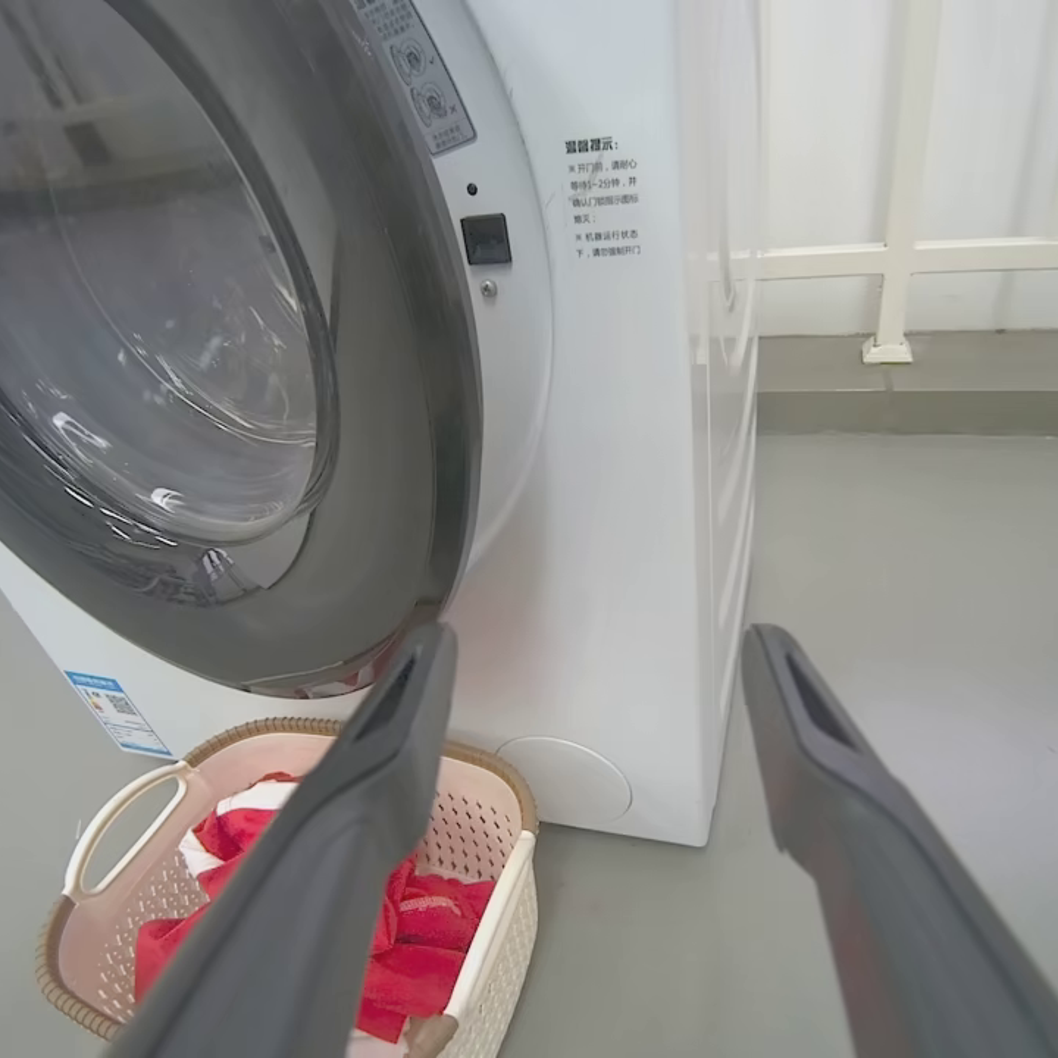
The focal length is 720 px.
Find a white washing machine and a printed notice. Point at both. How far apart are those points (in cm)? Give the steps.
White washing machine: pixel (194, 394), depth ≈ 48.7 cm
Printed notice: pixel (598, 166), depth ≈ 30.3 cm
Offset in the image plane ≈ 27.5 cm
Depth offset = 48.7 - 30.3 = 18.4 cm
Total distance = sqrt(offset in the image plane^2 + depth offset^2) = sqrt(27.5^2 + 18.4^2) = 33.1 cm
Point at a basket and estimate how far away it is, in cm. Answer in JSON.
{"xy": [481, 835], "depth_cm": 54.6}
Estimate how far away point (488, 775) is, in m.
0.53
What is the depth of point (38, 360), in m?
0.48
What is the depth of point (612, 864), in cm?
60.8
